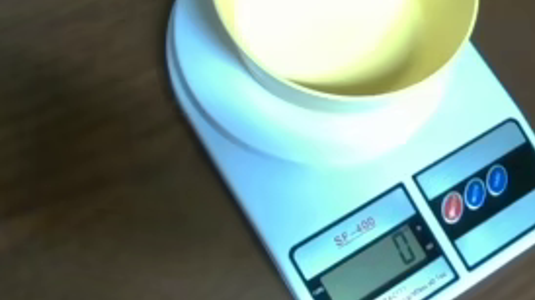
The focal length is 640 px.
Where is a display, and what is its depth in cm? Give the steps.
Pixel: (393, 254)
Opposite edges: (330, 295), (416, 240)
Size in the image = sqrt((416 - 330)**2 + (295 - 240)**2) = 102 px
Real size ~ 5.0 cm
Distance = focal length * real size / size in the image = 640 * 5.0 / 102 = 31.4 cm
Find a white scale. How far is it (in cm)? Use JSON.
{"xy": [397, 201], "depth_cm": 31.3}
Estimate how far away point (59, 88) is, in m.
0.33
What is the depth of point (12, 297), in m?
0.30
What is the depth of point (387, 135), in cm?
30.7
